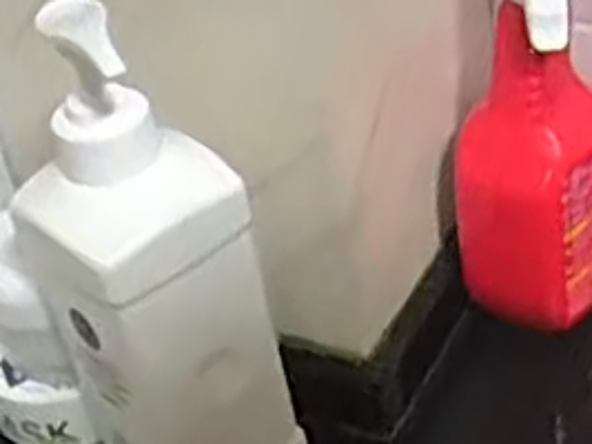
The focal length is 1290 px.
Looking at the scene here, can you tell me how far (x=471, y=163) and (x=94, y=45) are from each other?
25.1 centimetres

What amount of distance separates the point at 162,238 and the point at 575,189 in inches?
9.57

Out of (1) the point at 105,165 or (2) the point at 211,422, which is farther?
(2) the point at 211,422

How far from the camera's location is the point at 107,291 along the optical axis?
0.53 m

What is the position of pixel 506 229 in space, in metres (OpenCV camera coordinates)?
(0.114, 0.004, 0.694)

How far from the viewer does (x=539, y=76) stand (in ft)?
2.10

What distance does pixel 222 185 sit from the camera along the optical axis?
0.55 metres

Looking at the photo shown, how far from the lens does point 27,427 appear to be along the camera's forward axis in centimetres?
67.3

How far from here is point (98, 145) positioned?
526 millimetres

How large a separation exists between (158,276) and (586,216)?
257 millimetres

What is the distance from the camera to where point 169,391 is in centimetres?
57.9

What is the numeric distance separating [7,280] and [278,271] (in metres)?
0.13

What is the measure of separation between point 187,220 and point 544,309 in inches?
10.36

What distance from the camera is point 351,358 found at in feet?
2.25

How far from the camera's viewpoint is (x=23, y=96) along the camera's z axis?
0.70m

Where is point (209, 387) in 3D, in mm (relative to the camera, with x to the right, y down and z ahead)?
(-39, 75, 589)

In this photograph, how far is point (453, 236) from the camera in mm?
725

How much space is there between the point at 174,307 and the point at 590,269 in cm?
26.7

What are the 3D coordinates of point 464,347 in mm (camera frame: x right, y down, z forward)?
(105, 79, 801)
